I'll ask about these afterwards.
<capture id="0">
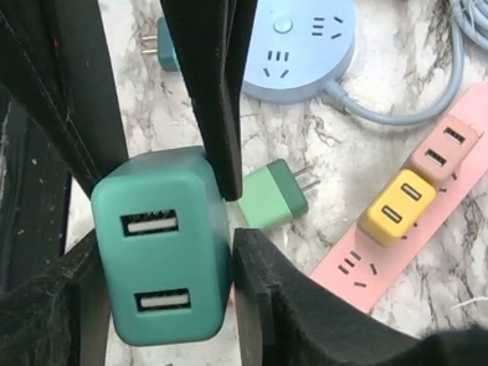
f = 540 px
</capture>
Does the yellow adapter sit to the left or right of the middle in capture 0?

right

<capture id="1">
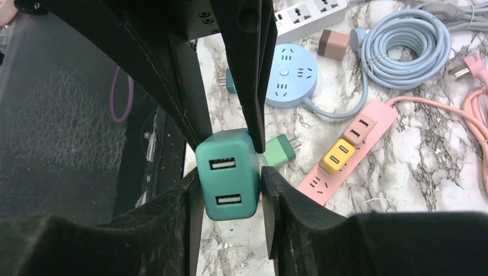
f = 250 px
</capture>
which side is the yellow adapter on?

right

